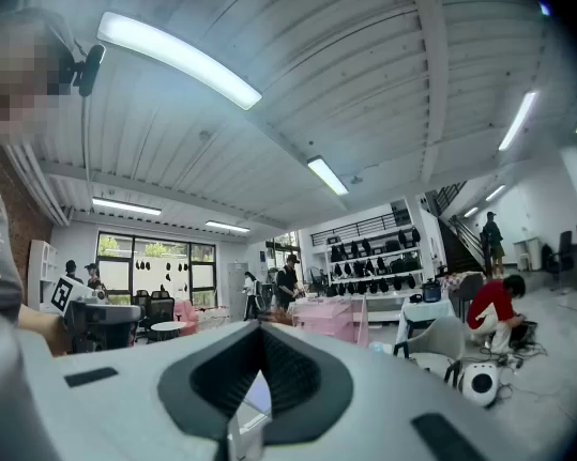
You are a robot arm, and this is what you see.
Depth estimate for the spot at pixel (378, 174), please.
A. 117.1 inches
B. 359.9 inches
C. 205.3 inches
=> A. 117.1 inches
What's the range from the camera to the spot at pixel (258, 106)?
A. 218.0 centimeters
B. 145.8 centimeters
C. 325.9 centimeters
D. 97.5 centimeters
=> B. 145.8 centimeters
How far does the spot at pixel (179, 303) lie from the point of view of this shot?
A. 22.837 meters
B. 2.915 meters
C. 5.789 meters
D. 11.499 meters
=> B. 2.915 meters
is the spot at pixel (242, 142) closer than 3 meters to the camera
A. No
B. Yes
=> B. Yes
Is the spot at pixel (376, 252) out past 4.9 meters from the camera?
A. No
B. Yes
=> A. No
